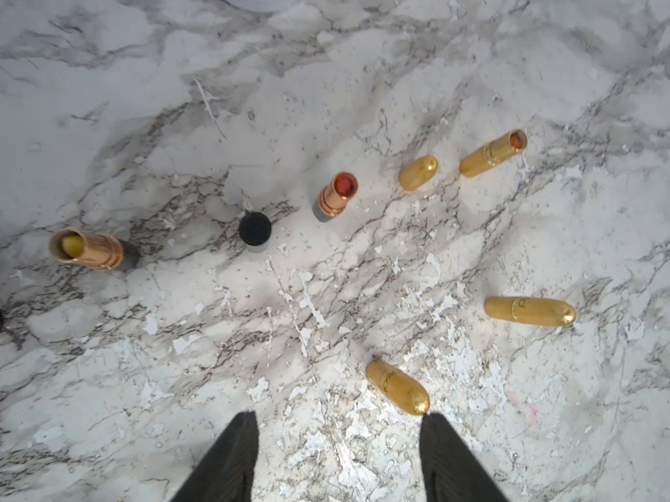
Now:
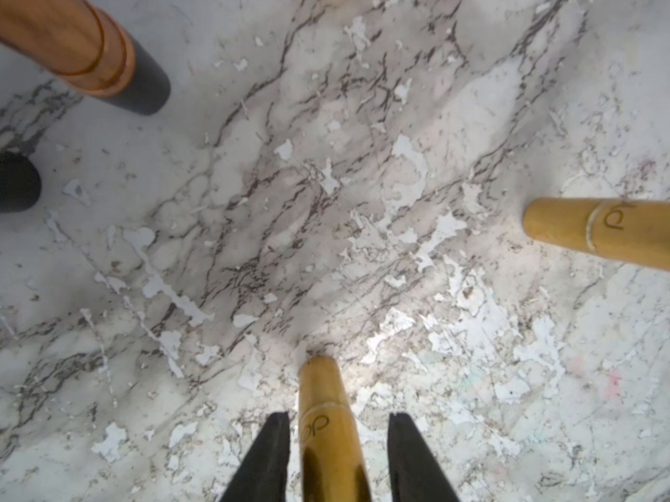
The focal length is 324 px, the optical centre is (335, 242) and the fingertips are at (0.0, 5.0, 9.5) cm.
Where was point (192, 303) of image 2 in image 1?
[321, 315]
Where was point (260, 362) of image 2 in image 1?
[347, 356]
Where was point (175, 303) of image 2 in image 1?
[313, 313]
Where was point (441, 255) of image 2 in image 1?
[444, 316]
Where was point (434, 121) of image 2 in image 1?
[445, 249]
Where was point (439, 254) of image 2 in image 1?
[443, 315]
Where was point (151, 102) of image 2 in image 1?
[326, 217]
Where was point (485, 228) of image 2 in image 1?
[466, 306]
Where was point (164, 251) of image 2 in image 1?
[314, 285]
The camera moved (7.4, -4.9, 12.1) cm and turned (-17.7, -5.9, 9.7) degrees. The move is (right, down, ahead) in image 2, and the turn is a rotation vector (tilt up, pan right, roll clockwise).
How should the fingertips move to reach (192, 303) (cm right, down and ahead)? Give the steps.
In image 1: (321, 315)
Lens distortion: small
With the camera's turn undone = (321, 315) rotated by (17.7, 5.9, -9.7) degrees = (358, 213)
Parallax in x = 358 − 192 = 166 px
Pixels from centre = 358 − 335 = 23 px
Depth = (focal length × move right − pixels from centre × move ahead) / parallax = (324 × 7.4 − 23 × 12.1) / 166 = (2397.6 − 278.3) / 166 = 2119.3 / 166 = 12.8 cm
Right of the camera = (x − centre x) × depth / focal length = (192 − 335) × 12.8 / 324 = -5.6 cm
Down from the camera = (y − centre y) × depth / focal length = (303 − 242) × 12.8 / 324 = 2.4 cm
From the fingertips = (right, down, depth) − fingertips = (-5.6, 2.4, 12.8) − (0.0, 5.0, 9.5) = (-5.6, -2.6, 3.3) cm
Between the fingers? no
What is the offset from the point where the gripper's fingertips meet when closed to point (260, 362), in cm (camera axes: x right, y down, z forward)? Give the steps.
In image 1: (347, 356)
Lens distortion: small
With the camera's turn undone = (347, 356) rotated by (17.7, 5.9, -9.7) degrees = (389, 246)
Parallax in x = 389 − 260 = 129 px
Pixels from centre = 389 − 335 = 54 px
Depth = (focal length × move right − pixels from centre × move ahead) / parallax = (324 × 7.4 − 54 × 12.1) / 129 = (2397.6 − 653.4) / 129 = 1744.2 / 129 = 13.5 cm
Right of the camera ≈ -3.1 cm
Down from the camera ≈ 4.7 cm
From the fingertips = (right, down, depth) − fingertips = (-3.1, 4.7, 13.5) − (0.0, 5.0, 9.5) = (-3.1, -0.3, 4.0) cm
Between the fingers? no
